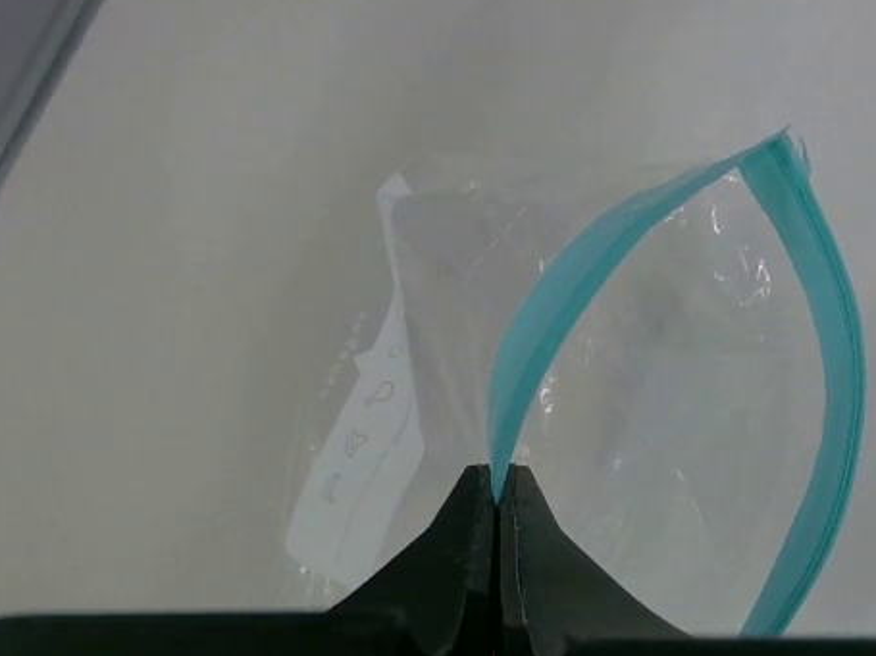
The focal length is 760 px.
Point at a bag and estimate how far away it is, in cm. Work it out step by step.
Position in the image: (640, 335)
Endpoints: (372, 348), (863, 394)
Size in the image = √((863 − 372)² + (394 − 348)²) = 493 px
Actual size ≈ 20.6 cm
Distance = focal length × actual size ÷ size in the image = 760 × 20.6 ÷ 493 = 31.8 cm
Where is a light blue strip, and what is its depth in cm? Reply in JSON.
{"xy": [772, 168], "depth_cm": 31.8}
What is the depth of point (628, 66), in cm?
34.1
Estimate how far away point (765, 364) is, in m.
0.300
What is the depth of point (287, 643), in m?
0.034
